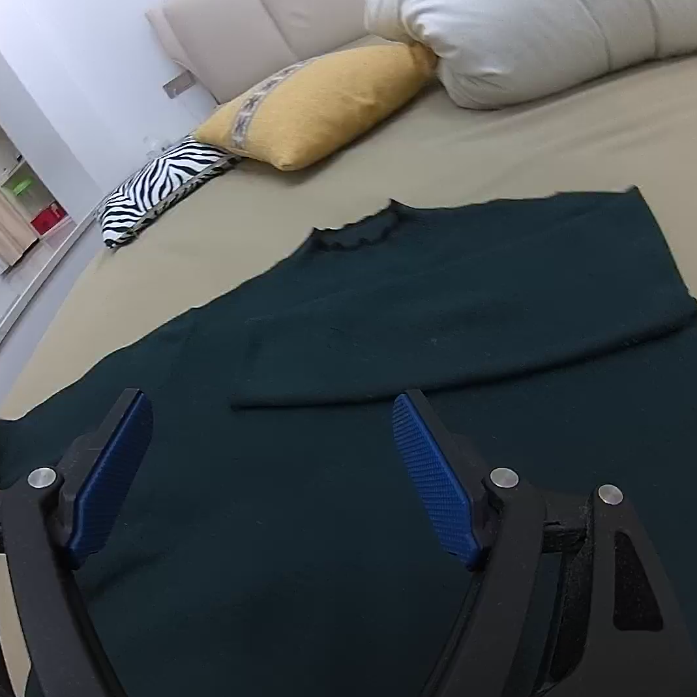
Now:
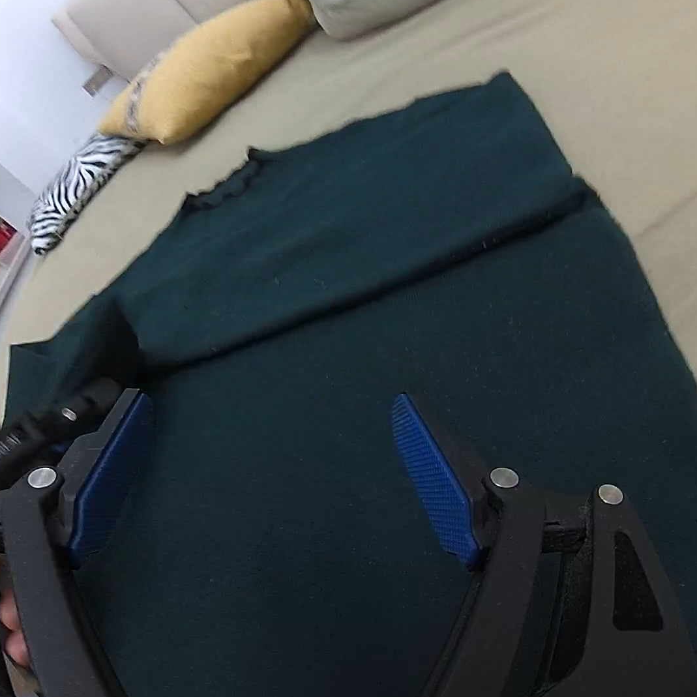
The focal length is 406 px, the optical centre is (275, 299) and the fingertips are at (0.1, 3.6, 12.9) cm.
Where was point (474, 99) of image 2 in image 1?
[609, 208]
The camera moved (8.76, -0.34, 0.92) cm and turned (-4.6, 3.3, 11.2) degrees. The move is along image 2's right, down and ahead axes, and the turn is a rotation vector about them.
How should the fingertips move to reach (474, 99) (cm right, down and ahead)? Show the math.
In image 1: (609, 208)
Lens distortion: too large to triangulate
Depth ≈ 21.4 cm
Right of the camera ≈ 12.8 cm
Down from the camera ≈ -12.8 cm
From the fingertips = (right, down, depth) - fingertips = (12.8, -12.8, 21.4) - (0.1, 3.6, 12.9) = (12.7, -16.4, 8.5) cm
Is that point where the fingertips would close? no
